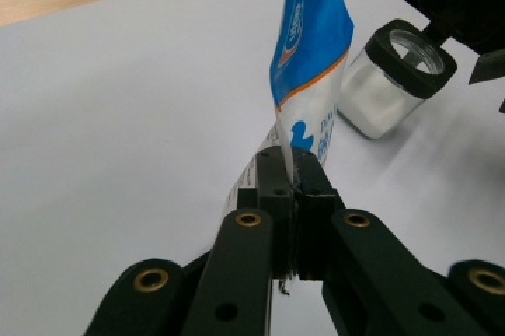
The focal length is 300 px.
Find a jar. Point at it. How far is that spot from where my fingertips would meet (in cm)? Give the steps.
Where the fingertips would meet: at (280, 185), depth ~ 11.2 cm
Jar: at (394, 77), depth ~ 25.2 cm
Forward = object depth - fingertip depth = 25.2 - 11.2 = 14.0 cm
Right of the fingertips ~ 10.9 cm
Down from the fingertips ~ -8.2 cm
Total distance = sqrt(forward**2 + right**2 + down**2) = sqrt(14.0**2 + 10.9**2 + (-8.2)**2) = 19.5 cm
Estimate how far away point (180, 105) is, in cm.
25.2
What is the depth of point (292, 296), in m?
0.19
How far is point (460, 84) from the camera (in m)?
0.44
